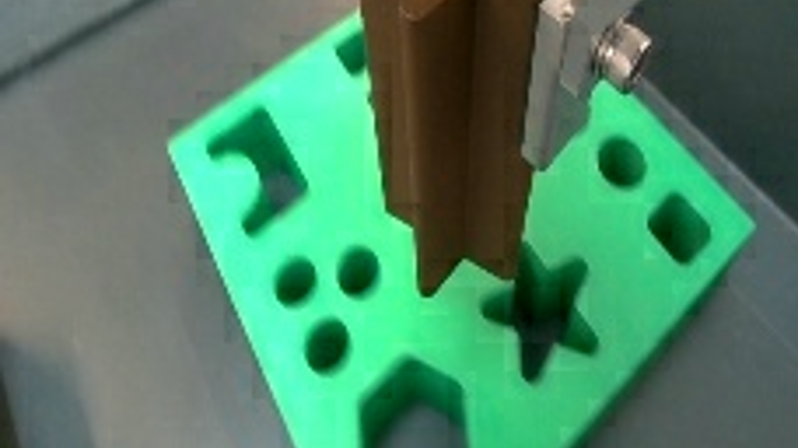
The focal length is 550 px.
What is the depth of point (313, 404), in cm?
24.0
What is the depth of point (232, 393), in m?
0.294
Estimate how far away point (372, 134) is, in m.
0.306
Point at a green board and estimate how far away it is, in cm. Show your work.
Pixel: (628, 229)
Edge pixels: (238, 91), (582, 435)
Apparent size = sqrt((582 - 238)**2 + (435 - 91)**2) = 486 px
True size ~ 23.3 cm
Distance from the camera = focal length * true size / apparent size = 550 * 23.3 / 486 = 26.4 cm
